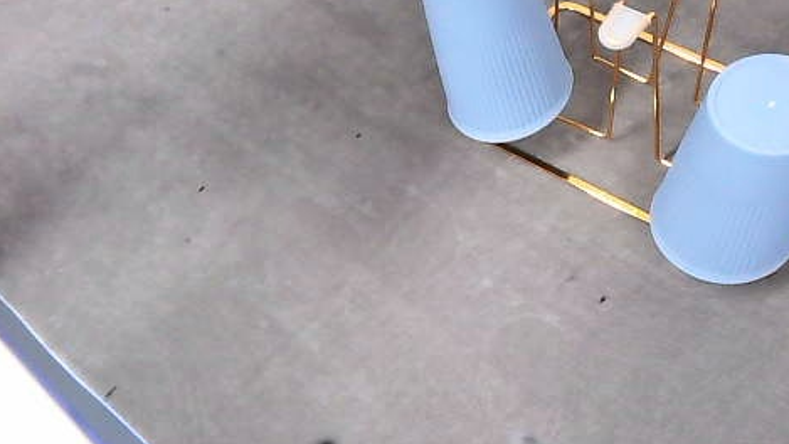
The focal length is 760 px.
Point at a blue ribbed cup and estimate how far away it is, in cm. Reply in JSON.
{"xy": [505, 71], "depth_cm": 43.0}
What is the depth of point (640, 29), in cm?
37.5
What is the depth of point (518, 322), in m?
0.481
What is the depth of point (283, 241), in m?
0.528
